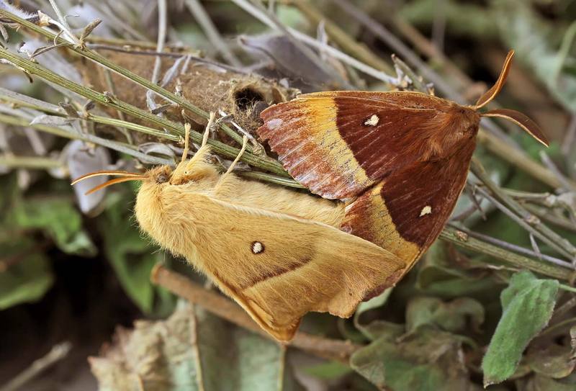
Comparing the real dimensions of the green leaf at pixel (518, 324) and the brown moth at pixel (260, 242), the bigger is the brown moth.
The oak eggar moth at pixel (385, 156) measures 21 mm across.
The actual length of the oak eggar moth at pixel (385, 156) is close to 38 mm.
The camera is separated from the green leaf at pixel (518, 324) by 134 mm.
